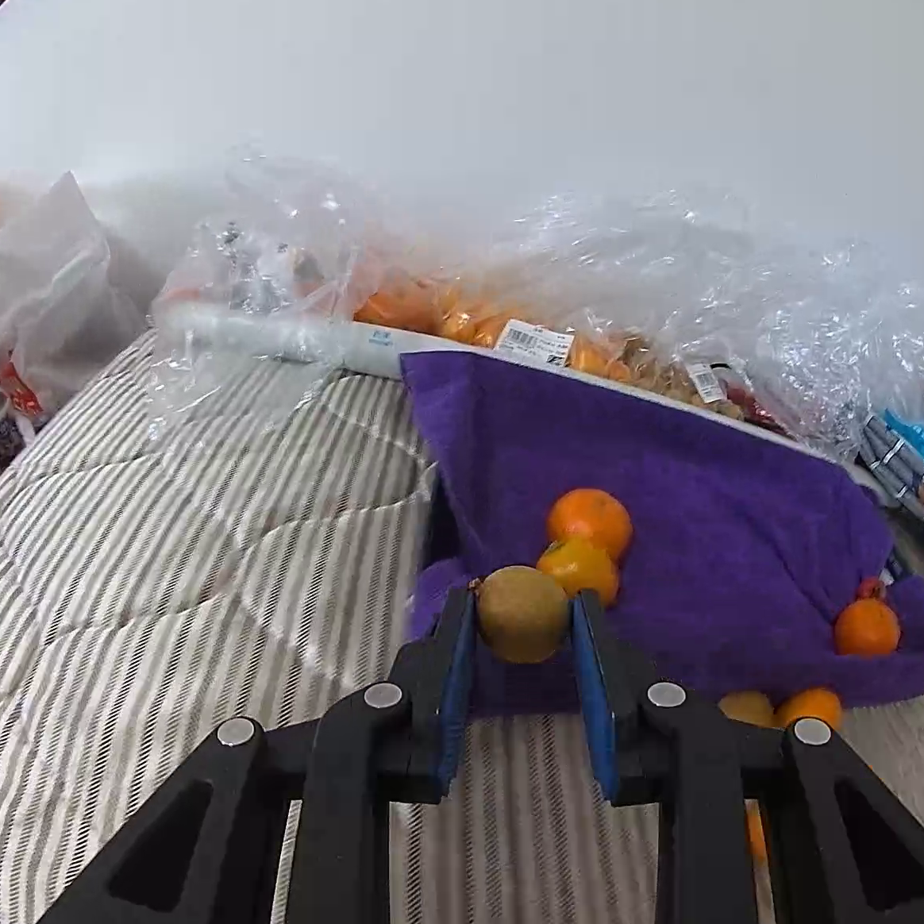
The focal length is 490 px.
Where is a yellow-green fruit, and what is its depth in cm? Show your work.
Location: (522, 606)
Edge pixels: (522, 566), (522, 663)
Apparent size = 663 − 566 = 97 px
Physical size ≈ 2.4 cm
Depth = focal length × physical size ÷ apparent size = 490 × 2.4 ÷ 97 = 12.1 cm
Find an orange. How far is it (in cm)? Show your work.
Location: (593, 516)
Edge pixels: (552, 507), (632, 533)
Apparent size = √((632 − 552)² + (533 − 507)²) = 84 px
Physical size ≈ 4.0 cm
Depth = focal length × physical size ÷ apparent size = 490 × 4.0 ÷ 84 = 23.3 cm
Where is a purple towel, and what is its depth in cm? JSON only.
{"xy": [756, 541], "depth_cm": 28.7}
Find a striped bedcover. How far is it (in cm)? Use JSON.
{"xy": [134, 591], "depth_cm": 15.0}
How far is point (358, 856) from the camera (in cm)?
4.5
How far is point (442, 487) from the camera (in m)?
0.21
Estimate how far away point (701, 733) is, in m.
0.07
